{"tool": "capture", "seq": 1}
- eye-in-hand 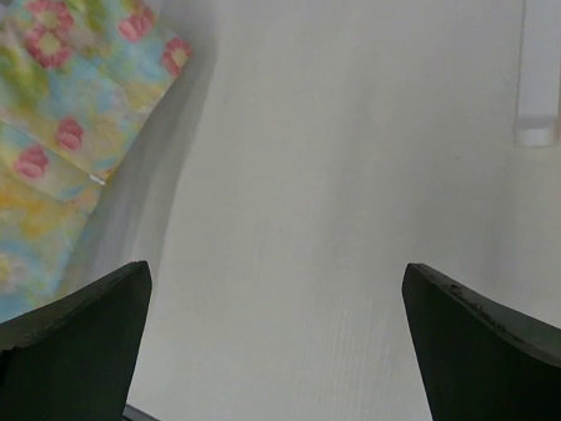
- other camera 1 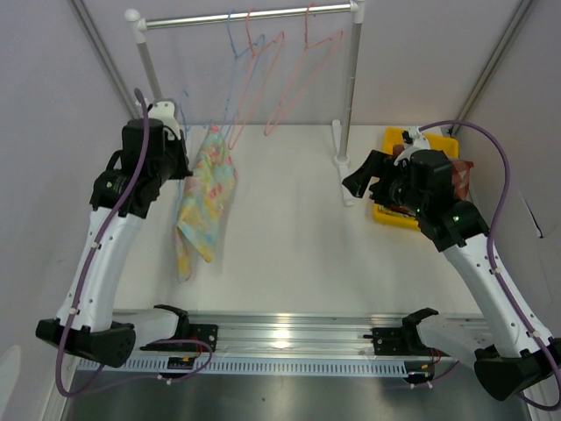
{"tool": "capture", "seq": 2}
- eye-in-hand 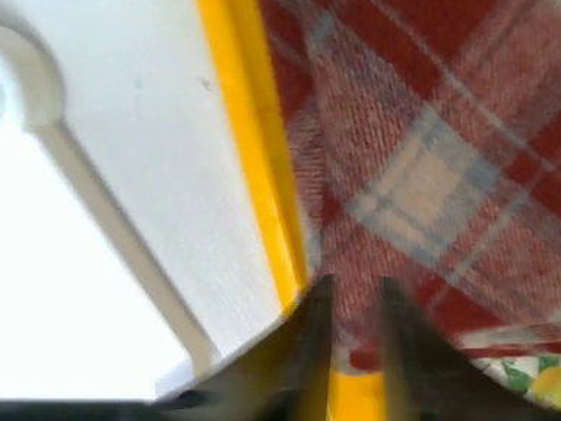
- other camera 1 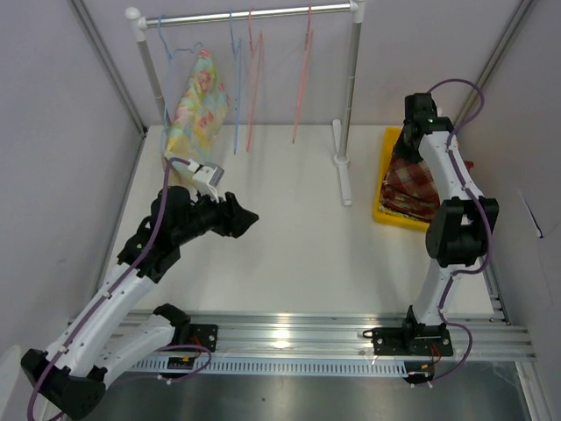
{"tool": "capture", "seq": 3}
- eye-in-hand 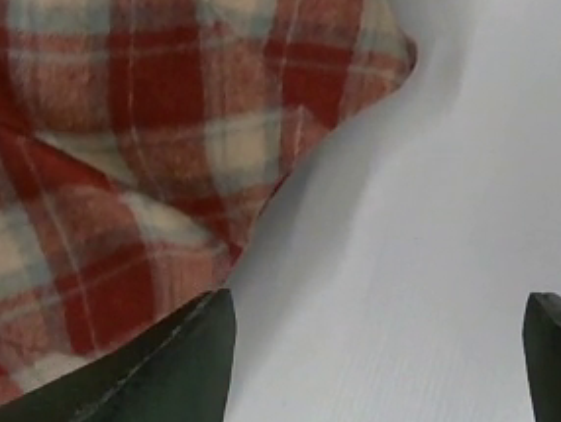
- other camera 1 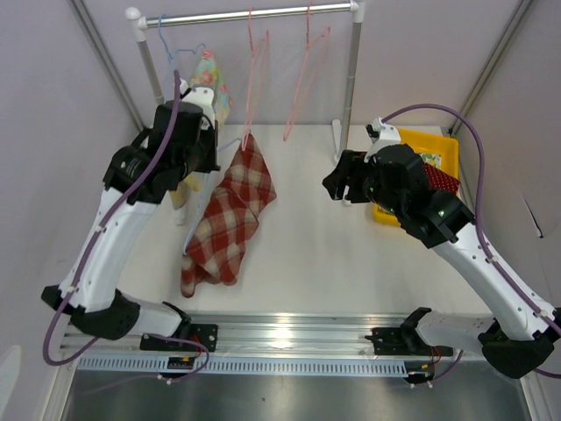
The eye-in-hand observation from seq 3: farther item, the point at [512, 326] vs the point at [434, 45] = the point at [434, 45]
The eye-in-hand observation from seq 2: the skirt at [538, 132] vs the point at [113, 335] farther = the point at [113, 335]
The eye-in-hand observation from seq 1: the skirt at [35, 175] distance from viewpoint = 494 mm
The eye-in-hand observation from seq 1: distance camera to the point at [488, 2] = 447 mm
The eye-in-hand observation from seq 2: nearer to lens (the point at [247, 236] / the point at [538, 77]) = the point at [538, 77]
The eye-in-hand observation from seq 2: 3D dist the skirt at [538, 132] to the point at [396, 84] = 57 mm
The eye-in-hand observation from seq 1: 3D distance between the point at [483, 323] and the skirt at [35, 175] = 494 mm
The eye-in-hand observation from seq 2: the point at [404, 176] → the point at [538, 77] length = 58 mm
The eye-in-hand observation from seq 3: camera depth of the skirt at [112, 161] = 409 mm
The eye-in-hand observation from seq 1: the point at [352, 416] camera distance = 451 mm
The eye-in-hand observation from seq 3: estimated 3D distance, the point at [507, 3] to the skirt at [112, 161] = 268 mm
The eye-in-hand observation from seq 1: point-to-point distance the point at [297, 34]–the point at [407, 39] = 129 mm
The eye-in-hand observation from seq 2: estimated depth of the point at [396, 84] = 194 mm
